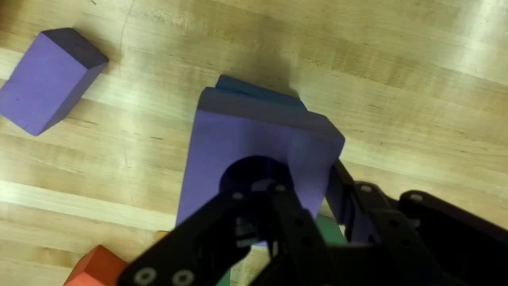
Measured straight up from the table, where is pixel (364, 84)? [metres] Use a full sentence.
Measured up from the table, pixel (364, 84) is at 0.000 metres.
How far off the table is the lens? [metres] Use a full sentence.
The lens's height over the table is 0.248 metres.
